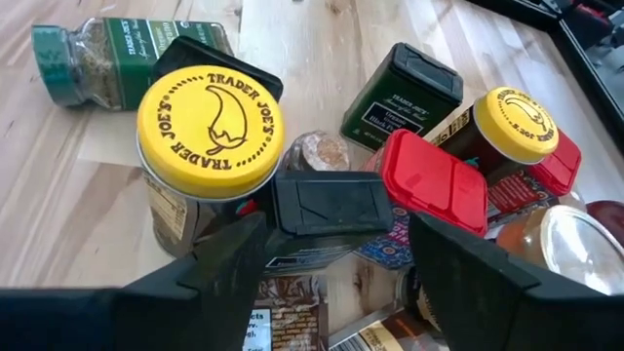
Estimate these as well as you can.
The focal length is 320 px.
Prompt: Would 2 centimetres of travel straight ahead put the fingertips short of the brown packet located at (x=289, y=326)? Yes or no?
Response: Yes

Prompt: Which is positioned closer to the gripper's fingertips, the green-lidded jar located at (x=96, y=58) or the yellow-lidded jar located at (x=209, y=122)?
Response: The yellow-lidded jar

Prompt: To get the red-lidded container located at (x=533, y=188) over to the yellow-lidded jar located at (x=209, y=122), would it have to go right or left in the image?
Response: Left

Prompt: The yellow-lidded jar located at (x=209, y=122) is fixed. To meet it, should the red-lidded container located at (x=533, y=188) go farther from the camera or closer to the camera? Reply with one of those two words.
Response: Closer

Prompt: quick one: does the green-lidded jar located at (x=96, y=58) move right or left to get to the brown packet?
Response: Right

